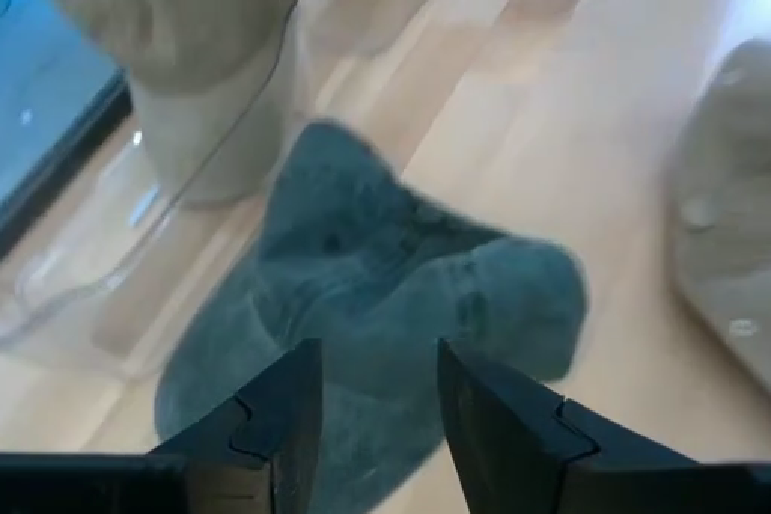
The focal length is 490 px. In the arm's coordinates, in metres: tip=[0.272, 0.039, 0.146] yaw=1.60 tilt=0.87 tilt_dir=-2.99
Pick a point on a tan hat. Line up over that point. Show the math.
Tan hat: at (735, 172)
Going straight down, the gripper lands at: (392, 462)
Error right in the picture ≈ 0.194 m
Error up in the picture ≈ 0.137 m
Picture right, in the arm's axes = (cos(yaw), sin(yaw)) = (cos(1.60), sin(1.60)) = (-0.029, 1.000)
Picture up, in the arm's axes = (-sin(yaw), cos(yaw)) = (-1.000, -0.029)
Move = error right · picture right + error up · picture up = 0.194 · (-0.029, 1.000) + 0.137 · (-1.000, -0.029) = (-0.143, 0.190) m
Goal = tip + move = (0.272, 0.039) + (-0.143, 0.190) = (0.129, 0.229) m
Distance to move = √((-0.143)² + 0.190²) = 0.238 m
Lined up before moving (within 0.02 m)? 0.238 ≥ 0.02, so no
